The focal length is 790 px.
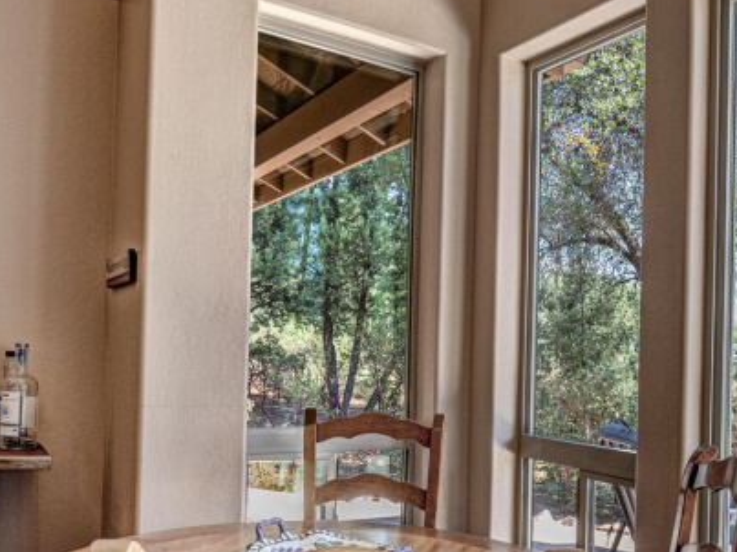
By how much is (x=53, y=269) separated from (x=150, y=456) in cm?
95

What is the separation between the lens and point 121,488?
270 cm

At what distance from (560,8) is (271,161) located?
1.20 meters

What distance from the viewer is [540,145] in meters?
3.18

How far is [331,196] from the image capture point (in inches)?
123

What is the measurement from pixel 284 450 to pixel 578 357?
1.15 m

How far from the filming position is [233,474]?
106 inches

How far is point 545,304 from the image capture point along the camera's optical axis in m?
3.06

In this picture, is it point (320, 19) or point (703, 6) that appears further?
point (320, 19)

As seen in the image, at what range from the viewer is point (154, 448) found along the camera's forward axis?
2.56 m

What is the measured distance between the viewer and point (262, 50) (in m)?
3.06

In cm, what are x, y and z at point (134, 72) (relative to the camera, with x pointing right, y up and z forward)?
(-80, 70, 291)

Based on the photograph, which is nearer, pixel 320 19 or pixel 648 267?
pixel 648 267

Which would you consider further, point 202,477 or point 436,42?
point 436,42

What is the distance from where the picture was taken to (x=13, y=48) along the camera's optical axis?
3121 millimetres

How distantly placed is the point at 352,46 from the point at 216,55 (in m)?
0.66

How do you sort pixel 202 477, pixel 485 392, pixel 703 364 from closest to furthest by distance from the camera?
pixel 703 364 < pixel 202 477 < pixel 485 392

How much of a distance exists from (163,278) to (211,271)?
163mm

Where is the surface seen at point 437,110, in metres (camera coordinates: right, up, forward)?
(0.30, 0.67, 3.29)

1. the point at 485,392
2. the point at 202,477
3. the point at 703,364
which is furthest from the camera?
the point at 485,392

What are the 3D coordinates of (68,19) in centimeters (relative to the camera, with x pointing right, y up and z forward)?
(-112, 96, 322)

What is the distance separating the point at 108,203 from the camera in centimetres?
321

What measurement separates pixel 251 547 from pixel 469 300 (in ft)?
5.88
